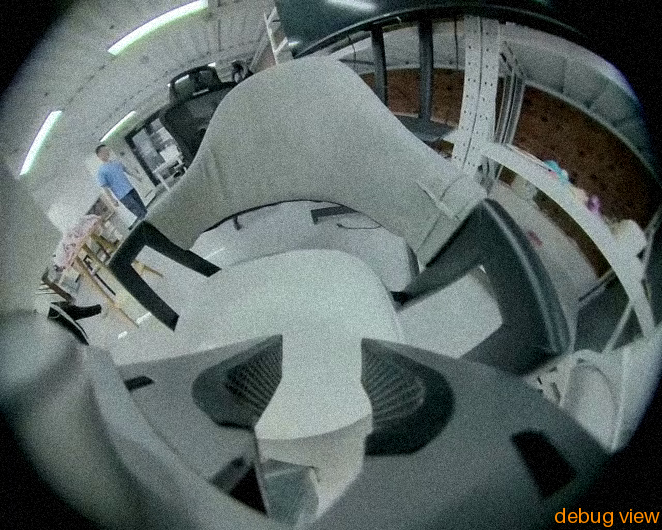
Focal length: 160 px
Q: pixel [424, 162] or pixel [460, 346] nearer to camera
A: Pixel [424, 162].
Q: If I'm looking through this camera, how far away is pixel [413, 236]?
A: 16.5 cm, roughly.
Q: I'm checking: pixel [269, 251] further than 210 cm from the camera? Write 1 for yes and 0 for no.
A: 0
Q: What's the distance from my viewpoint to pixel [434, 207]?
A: Roughly 12.1 cm from the viewpoint.
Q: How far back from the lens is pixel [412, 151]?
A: Its depth is about 12.2 cm.
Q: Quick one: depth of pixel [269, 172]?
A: Maybe 26.3 cm.
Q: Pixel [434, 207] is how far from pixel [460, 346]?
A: About 83.1 cm, straight-line.
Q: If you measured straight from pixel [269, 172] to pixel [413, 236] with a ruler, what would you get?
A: They're about 26.9 cm apart.
